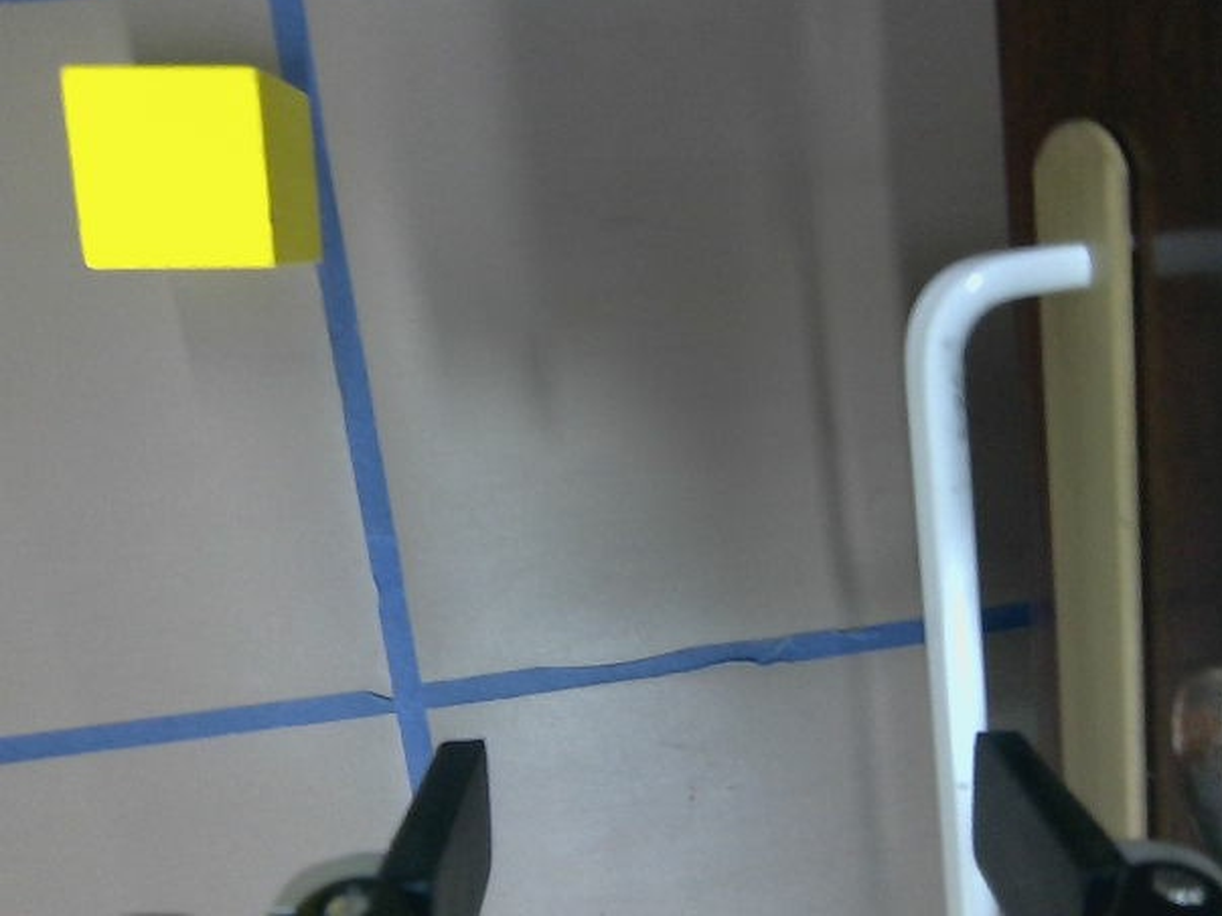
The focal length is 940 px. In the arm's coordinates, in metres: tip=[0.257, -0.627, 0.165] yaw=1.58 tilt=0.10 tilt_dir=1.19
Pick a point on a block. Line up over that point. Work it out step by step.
Block: at (191, 155)
Where the gripper would land: (645, 524)
Error right in the image: about -0.120 m
Error up in the image: about 0.119 m
Image right, in the arm's axes = (cos(yaw), sin(yaw)) = (cos(1.58), sin(1.58)) = (-0.009, 1.000)
Image up, in the arm's axes = (-sin(yaw), cos(yaw)) = (-1.000, -0.009)
Move = error right * image right + error up * image up = -0.120 * (-0.009, 1.000) + 0.119 * (-1.000, -0.009) = (-0.118, -0.121) m
Goal = tip + move = (0.257, -0.627) + (-0.118, -0.121) = (0.139, -0.748) m
Distance to move = sqrt((-0.118)^2 + (-0.121)^2) = 0.169 m
Lined up to begin with (within 0.02 m)? 0.169 >= 0.02, so no
